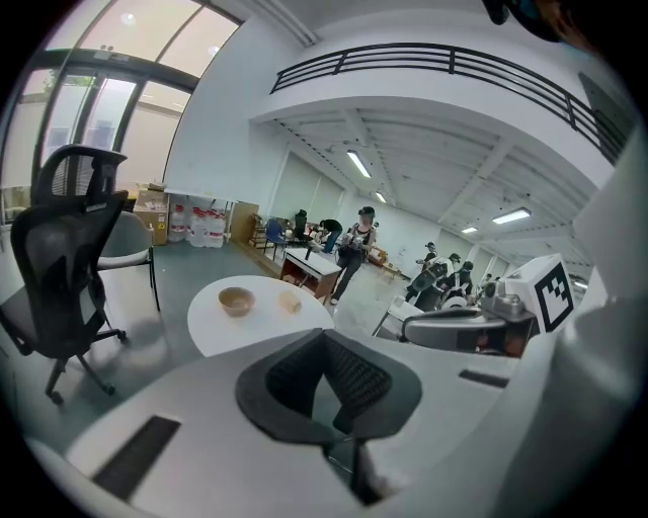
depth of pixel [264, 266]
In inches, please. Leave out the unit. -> 94.6
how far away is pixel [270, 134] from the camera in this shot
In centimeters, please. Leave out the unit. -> 269.2
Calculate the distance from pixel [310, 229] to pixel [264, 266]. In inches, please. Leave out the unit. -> 123.9
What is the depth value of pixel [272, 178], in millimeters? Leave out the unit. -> 3350
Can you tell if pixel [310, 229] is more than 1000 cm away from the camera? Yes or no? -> No.
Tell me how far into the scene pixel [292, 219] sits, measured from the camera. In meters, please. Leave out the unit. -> 4.620
